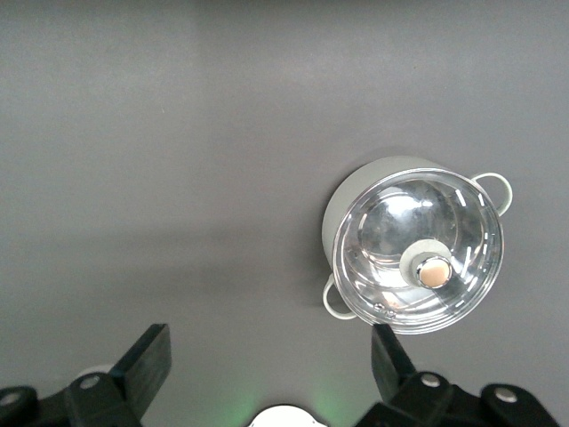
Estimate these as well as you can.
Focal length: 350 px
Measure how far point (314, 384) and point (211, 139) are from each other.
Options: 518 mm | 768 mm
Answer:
518 mm
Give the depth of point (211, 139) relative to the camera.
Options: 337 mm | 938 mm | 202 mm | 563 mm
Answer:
563 mm
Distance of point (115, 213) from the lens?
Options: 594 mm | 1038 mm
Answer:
594 mm
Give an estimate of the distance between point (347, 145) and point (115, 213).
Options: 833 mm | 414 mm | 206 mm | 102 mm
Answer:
414 mm
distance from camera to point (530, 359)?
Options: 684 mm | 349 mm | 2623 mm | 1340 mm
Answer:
684 mm
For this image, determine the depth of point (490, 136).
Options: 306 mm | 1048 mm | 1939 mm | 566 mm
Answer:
566 mm
